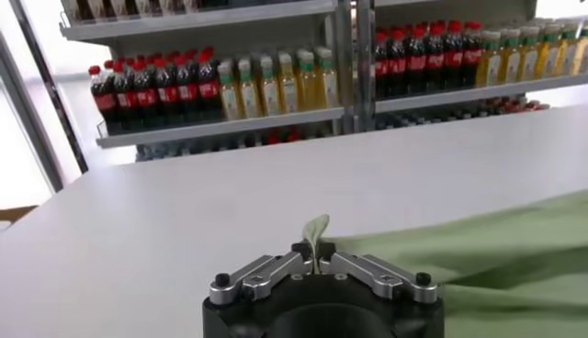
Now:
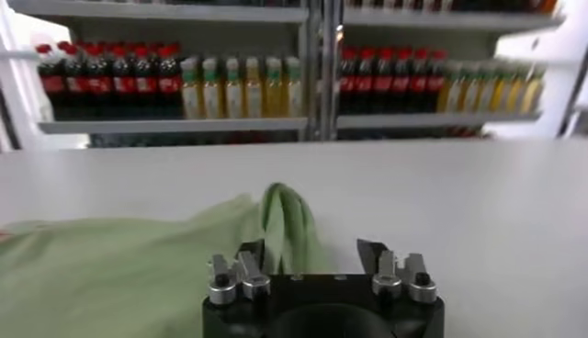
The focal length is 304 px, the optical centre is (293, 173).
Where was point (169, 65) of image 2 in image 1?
[207, 71]
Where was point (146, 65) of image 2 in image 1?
[186, 73]
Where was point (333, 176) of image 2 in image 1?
[395, 162]
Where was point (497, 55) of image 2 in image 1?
[538, 17]
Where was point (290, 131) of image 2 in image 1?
[328, 122]
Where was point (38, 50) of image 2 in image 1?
[90, 72]
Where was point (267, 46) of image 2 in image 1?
[295, 39]
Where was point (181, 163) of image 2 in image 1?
[246, 163]
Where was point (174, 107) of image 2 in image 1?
[215, 111]
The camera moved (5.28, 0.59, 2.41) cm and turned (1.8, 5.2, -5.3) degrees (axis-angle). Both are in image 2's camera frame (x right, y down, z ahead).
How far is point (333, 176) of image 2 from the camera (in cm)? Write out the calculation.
Same point in image 1: (395, 162)
Lens distortion: small
With the camera's turn undone = (395, 162) rotated by (-1.8, -5.2, 5.3) degrees = (365, 180)
Disparity in x = 365 - 333 = 32 px
Pixels from centre = 365 - 293 = 72 px
Depth = (focal length · move right - pixels from centre · move ahead) / disparity = (304 · 5.28 - 72 · 2.41) / 32 = (1605.12 - 173.52) / 32 = 1431.6 / 32 = 44.7 cm
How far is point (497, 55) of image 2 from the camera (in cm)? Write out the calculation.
Same point in image 1: (538, 17)
Lens distortion: small
With the camera's turn undone = (538, 17) rotated by (-1.8, -5.2, 5.3) degrees = (504, 59)
Disparity in x = 504 - 497 = 7 px, too small to triangulate
Estimated depth ≈ 147.9 cm
